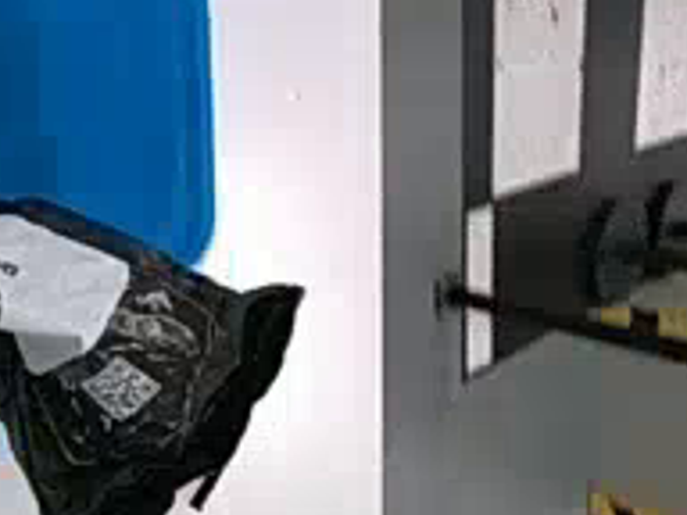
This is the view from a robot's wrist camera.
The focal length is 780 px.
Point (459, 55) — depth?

The photo places point (459, 55) at a depth of 5.8 feet.

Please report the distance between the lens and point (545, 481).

Measured from the camera, point (545, 481) is 7.8 feet away.

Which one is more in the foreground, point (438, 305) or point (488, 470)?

Of point (438, 305) and point (488, 470), the camera is closer to point (438, 305).

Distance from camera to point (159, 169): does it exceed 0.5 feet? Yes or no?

Yes.

